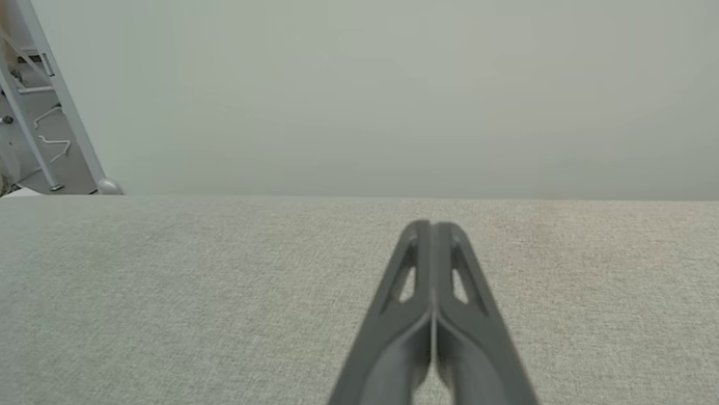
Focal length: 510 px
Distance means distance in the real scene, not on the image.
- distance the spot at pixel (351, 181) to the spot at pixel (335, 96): 4.6 in.
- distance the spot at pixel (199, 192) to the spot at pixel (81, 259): 15.2 in.
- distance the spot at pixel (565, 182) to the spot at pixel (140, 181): 24.8 in.
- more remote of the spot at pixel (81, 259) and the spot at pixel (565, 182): The spot at pixel (565, 182).
